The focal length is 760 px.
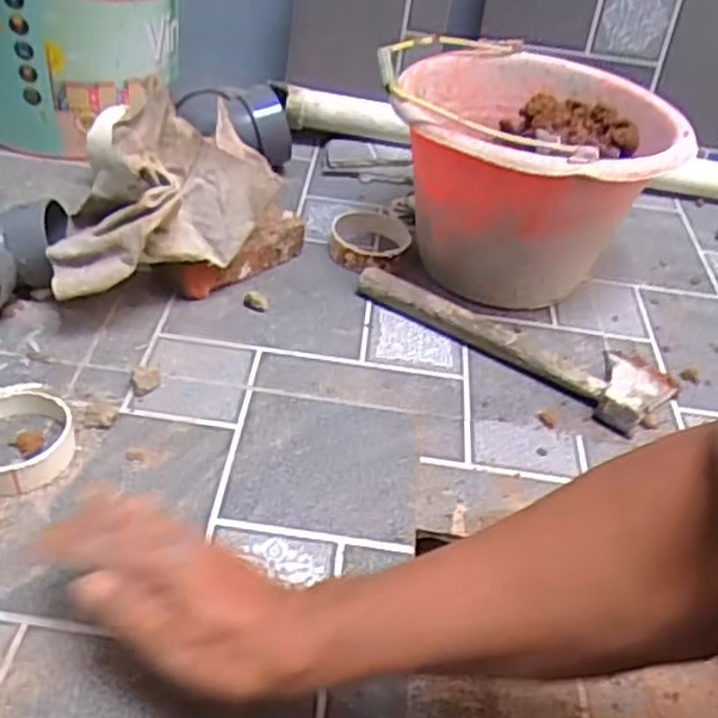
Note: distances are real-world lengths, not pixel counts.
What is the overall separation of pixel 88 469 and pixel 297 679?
0.905 ft

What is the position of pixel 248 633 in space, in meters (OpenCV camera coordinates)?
(-0.058, 0.145, 0.399)

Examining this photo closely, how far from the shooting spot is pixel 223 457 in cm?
61.5

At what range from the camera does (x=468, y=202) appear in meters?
0.730

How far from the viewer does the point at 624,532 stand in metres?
0.375

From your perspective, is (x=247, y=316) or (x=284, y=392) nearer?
(x=284, y=392)

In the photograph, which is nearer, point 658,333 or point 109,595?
point 109,595

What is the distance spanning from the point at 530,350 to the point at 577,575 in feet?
1.259

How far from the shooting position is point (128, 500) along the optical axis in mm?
562

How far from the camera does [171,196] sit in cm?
66.1

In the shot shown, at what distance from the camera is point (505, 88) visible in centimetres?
89.2

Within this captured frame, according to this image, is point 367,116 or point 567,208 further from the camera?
point 367,116

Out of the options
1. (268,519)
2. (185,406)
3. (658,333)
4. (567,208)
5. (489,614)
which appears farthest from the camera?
(658,333)

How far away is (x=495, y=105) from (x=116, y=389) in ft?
1.815

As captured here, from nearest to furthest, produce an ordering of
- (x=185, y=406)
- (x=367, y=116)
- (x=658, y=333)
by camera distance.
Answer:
(x=185, y=406) → (x=658, y=333) → (x=367, y=116)

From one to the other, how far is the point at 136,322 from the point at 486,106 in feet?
1.586

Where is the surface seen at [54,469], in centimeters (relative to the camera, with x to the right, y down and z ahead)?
(-23.7, 8.6, 58.3)

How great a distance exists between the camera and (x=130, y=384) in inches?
25.54

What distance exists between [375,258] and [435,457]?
0.270 meters

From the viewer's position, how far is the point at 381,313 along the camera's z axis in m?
0.783

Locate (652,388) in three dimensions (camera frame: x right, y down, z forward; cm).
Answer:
(27.9, 2.8, 72.8)

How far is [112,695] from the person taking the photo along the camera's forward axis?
46.6 cm

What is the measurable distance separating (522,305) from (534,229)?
0.108 m
